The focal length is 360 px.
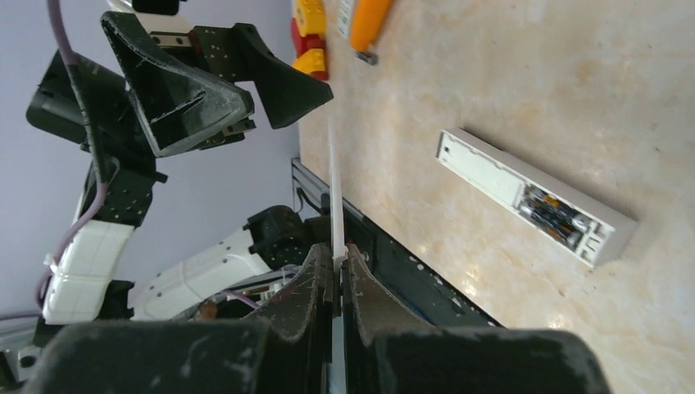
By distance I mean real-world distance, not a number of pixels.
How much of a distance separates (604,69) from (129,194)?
40.5 centimetres

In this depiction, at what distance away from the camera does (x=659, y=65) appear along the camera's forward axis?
0.177m

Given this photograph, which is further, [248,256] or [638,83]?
[248,256]

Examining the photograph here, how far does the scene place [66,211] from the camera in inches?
26.77

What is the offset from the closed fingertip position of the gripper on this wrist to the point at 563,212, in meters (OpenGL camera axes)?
(0.135, 0.013, -0.065)

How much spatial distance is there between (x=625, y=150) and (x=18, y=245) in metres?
0.920

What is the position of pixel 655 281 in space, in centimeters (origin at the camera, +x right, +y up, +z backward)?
(17.1, -4.5, -19.5)

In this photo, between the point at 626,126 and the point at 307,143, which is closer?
the point at 626,126

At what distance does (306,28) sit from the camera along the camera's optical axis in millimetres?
533

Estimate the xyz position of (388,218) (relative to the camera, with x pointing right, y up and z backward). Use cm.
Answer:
(5.4, -2.5, -46.3)

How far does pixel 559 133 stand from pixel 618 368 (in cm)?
15.4

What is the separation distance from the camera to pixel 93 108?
0.984 ft

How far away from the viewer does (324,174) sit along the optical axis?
2.149 feet

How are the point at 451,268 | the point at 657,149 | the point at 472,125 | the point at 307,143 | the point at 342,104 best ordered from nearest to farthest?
the point at 657,149 < the point at 472,125 < the point at 451,268 < the point at 342,104 < the point at 307,143

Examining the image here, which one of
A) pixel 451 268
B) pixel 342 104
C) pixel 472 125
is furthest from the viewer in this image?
pixel 342 104

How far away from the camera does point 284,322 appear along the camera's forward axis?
70mm

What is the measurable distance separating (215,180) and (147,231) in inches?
7.08

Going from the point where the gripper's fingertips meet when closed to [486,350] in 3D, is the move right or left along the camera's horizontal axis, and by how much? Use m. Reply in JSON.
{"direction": "right", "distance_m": 0.017}

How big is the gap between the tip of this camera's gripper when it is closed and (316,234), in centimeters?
39.6

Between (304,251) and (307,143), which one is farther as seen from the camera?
(307,143)

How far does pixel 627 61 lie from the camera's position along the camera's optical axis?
18.9 centimetres

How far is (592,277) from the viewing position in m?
0.227

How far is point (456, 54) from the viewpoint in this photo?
30.3 cm

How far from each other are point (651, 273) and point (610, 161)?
66 millimetres

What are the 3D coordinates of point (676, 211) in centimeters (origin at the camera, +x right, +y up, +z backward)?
(16.9, -0.6, -18.0)

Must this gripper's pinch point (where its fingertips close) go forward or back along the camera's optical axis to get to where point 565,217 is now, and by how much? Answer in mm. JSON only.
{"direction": "forward", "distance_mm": 65}

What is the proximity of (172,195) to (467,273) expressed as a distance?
64.4 centimetres
